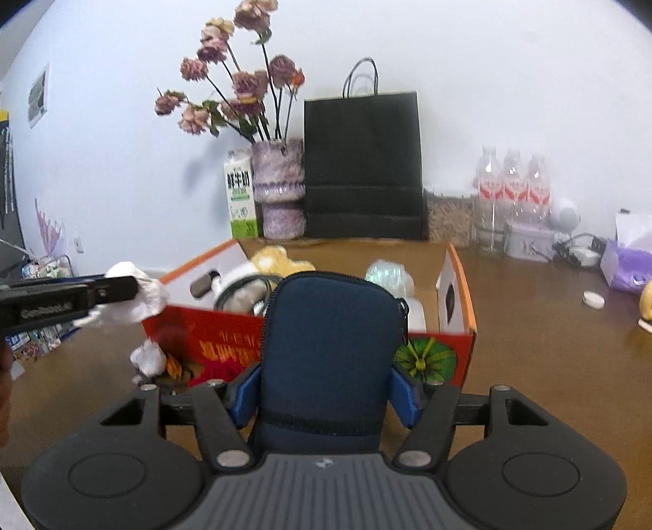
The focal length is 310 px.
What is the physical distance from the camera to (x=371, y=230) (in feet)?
2.149

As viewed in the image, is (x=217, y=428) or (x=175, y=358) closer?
(x=217, y=428)

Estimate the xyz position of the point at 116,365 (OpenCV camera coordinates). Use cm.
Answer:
(-24.7, 11.1, 28.8)

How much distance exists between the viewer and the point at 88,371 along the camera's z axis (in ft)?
0.898

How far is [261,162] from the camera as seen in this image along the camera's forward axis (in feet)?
2.226

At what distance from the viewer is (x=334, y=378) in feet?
0.363

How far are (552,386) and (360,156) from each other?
544mm

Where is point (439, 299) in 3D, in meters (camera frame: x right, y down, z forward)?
(0.147, 0.042, 0.381)

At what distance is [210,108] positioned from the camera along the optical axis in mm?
635

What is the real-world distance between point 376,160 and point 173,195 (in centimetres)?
70.8

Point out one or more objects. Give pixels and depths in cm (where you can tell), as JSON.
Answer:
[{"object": "table", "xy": [533, 327], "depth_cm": 31.3}, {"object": "cardboard box", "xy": [460, 282], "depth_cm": 27.9}, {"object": "red box", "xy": [458, 302]}, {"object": "upright navy pouch", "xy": [331, 361], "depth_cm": 11.2}]

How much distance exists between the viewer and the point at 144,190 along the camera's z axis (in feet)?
3.239

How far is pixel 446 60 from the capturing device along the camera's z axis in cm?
57.2

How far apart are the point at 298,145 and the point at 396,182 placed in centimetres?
24.3

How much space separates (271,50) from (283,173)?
38.3cm

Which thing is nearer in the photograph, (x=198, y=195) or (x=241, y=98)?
(x=241, y=98)

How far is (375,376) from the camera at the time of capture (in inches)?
4.41

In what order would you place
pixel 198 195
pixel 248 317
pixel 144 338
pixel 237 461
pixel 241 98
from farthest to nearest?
pixel 198 195, pixel 241 98, pixel 144 338, pixel 248 317, pixel 237 461
